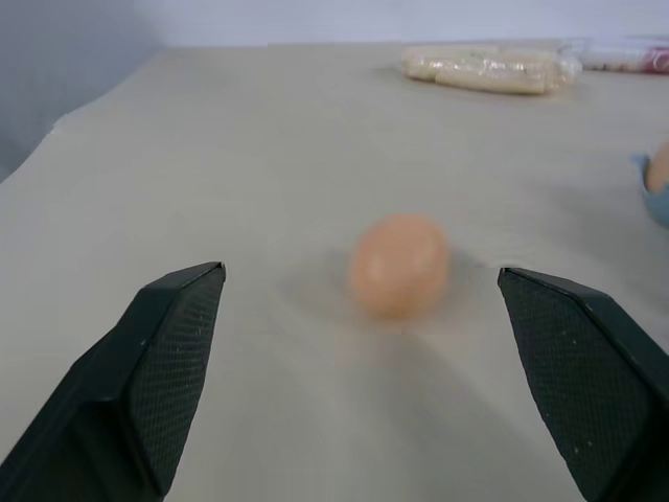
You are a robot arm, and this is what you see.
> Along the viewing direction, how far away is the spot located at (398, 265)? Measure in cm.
15.7 cm
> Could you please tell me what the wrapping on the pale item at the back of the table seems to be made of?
Clear plastic
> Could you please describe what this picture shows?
Two dark gripper fingers frame a brown egg on a pale tabletop, with plastic-wrapped items at the back and part of a blue holder with a brownish object at the right edge.
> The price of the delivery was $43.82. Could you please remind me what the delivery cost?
The delivery cost $43.82.
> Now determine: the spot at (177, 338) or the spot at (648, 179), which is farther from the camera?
The spot at (648, 179)
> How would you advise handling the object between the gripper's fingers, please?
Gently, with a light grip
